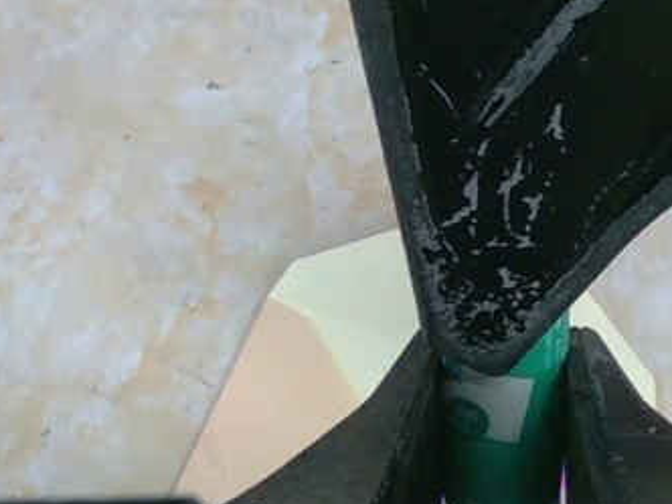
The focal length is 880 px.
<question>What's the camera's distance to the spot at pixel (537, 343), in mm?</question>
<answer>119 millimetres.</answer>
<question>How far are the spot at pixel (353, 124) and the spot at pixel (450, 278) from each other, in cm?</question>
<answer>30.3 centimetres.</answer>
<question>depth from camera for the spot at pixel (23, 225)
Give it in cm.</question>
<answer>39.4 centimetres.</answer>
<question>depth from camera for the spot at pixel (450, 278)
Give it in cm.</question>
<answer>10.4 centimetres.</answer>
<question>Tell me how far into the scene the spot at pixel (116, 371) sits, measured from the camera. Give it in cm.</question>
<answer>35.9 centimetres.</answer>
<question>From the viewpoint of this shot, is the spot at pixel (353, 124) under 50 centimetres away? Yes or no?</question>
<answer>Yes.</answer>
